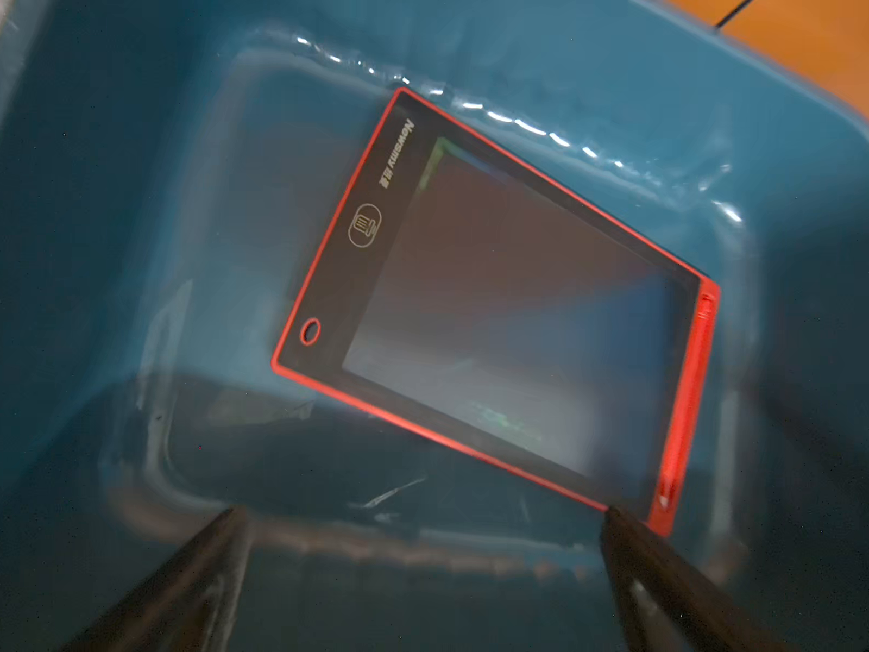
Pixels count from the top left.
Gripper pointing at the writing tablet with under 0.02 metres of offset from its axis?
no
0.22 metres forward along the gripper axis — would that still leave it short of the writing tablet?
no
